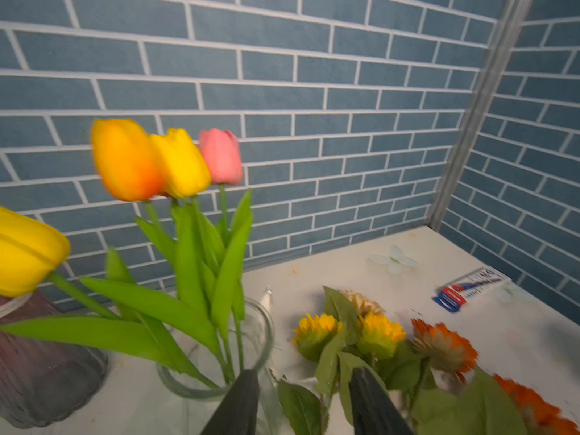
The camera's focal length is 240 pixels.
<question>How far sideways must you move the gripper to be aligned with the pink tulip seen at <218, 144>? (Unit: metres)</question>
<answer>0.067 m to the left</answer>
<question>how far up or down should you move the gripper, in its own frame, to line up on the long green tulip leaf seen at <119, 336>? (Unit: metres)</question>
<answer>0.041 m down</answer>
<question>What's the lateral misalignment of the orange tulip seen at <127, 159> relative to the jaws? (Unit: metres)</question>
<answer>0.102 m to the left</answer>
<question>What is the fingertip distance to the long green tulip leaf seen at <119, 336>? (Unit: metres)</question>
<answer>roughly 0.138 m</answer>
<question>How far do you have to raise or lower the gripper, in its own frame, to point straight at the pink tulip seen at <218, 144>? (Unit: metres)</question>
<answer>0.059 m up</answer>
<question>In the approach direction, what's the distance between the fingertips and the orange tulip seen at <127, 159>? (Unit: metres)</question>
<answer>roughly 0.080 m</answer>
